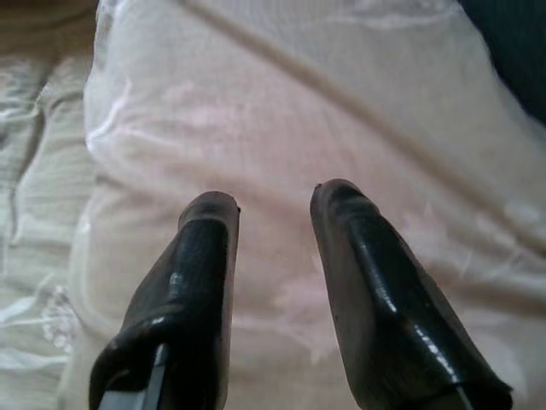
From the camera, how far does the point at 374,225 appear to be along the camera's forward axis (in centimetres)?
7.0

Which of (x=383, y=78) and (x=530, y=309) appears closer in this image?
(x=530, y=309)

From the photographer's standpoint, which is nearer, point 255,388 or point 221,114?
point 255,388

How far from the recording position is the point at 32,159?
1.405 feet

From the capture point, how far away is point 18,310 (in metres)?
0.330

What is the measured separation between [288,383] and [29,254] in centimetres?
32.1

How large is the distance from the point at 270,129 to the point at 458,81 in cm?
16.1

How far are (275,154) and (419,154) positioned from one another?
3.98 inches

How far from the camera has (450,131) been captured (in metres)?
0.249

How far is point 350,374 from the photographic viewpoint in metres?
0.073

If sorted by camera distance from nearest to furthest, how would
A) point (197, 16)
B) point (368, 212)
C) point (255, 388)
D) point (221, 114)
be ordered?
1. point (368, 212)
2. point (255, 388)
3. point (221, 114)
4. point (197, 16)

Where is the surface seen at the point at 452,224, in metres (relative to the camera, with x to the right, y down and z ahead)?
(0.115, 0.013, 0.213)

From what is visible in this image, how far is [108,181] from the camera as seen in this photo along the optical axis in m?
0.247

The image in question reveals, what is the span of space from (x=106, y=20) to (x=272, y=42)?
0.623 ft

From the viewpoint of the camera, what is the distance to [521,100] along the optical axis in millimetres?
273

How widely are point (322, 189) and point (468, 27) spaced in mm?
305

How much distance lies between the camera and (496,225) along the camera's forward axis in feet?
0.695

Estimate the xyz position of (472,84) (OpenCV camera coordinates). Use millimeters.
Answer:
(165, -95, 274)

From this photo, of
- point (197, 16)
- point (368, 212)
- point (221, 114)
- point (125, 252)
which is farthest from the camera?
point (197, 16)

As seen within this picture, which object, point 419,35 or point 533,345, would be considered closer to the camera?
point 533,345

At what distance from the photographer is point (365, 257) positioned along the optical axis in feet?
0.206

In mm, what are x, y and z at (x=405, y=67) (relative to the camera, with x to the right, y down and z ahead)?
(113, -113, 282)

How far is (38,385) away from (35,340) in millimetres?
40
